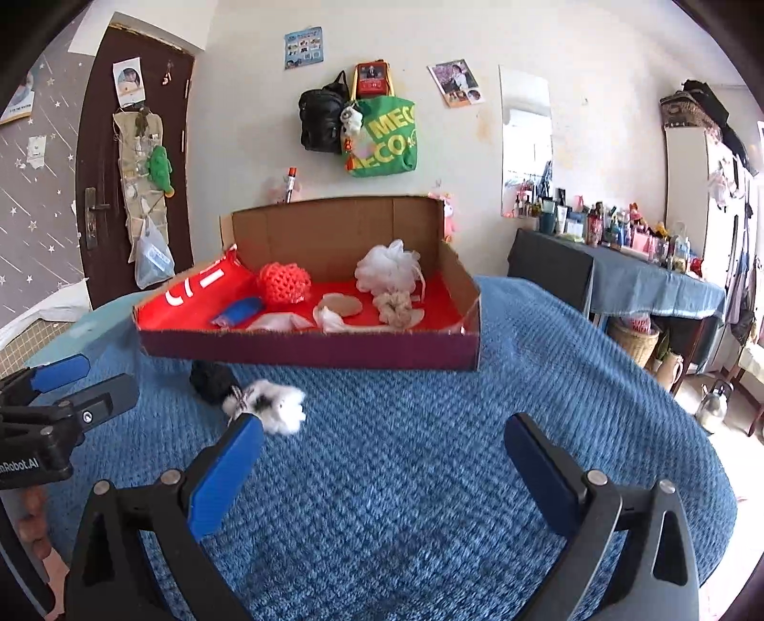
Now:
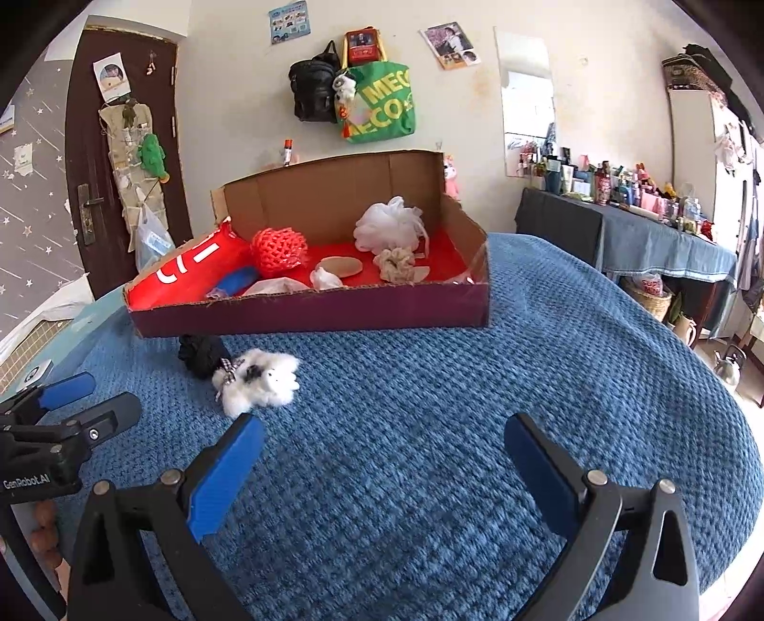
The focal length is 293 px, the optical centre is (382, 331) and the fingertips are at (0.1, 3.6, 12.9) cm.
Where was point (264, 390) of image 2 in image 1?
[274, 419]
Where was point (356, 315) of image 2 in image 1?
[357, 356]
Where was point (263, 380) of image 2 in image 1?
[274, 410]
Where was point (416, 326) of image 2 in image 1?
[411, 368]
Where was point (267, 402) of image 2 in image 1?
[276, 431]
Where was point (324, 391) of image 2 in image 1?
[328, 423]
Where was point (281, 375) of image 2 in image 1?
[289, 406]
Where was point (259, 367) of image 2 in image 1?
[268, 397]
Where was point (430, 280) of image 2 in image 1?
[426, 327]
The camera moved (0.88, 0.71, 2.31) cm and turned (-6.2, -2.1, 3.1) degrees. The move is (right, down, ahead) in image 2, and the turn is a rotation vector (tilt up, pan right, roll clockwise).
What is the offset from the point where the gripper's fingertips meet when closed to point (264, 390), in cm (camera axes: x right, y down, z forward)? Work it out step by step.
In image 1: (274, 419)
Lens distortion: small
Without the rotation = (274, 419) rotated by (6.2, 2.1, -3.1) degrees = (293, 390)
Shift in x = 293 - 264 = 29 px
Pixels from centre = 293 - 382 = -89 px
Depth = (focal length * move right - pixels from centre * move ahead) / shift = (293 * 0.88 - (-89) * 2.31) / 29 = (257.84 - (-205.59)) / 29 = 463.43 / 29 = 16.0 cm
Right of the camera ≈ -6.9 cm
Down from the camera ≈ 3.5 cm
Offset = (right, down, depth) - fingertips = (-6.9, 3.5, 16.0) - (0.1, 3.6, 12.9) = (-7.0, -0.1, 3.1) cm
Would the fingertips close on that exact spot? no
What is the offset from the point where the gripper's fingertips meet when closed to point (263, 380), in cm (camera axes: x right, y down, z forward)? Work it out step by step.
In image 1: (274, 410)
Lens distortion: small
Without the rotation = (274, 410) rotated by (6.2, 2.1, -3.1) degrees = (292, 381)
Shift in x = 292 - 263 = 29 px
Pixels from centre = 292 - 382 = -90 px
Depth = (focal length * move right - pixels from centre * move ahead) / shift = (293 * 0.88 - (-90) * 2.31) / 29 = (257.84 - (-207.9)) / 29 = 465.74 / 29 = 16.1 cm
Right of the camera ≈ -7.0 cm
Down from the camera ≈ 2.9 cm
Offset = (right, down, depth) - fingertips = (-7.0, 2.9, 16.1) - (0.1, 3.6, 12.9) = (-7.1, -0.7, 3.2) cm
Would the fingertips close on that exact spot? no
